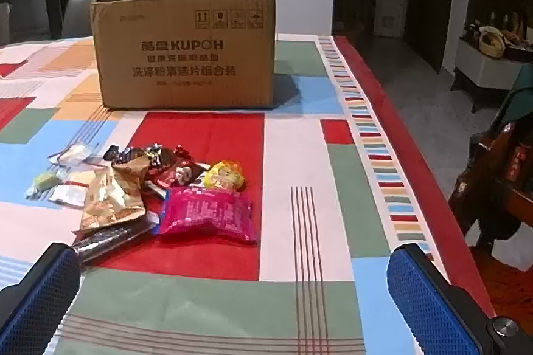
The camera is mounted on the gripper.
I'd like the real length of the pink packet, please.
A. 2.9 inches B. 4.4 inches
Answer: A
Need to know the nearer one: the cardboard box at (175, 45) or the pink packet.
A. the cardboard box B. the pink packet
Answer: B
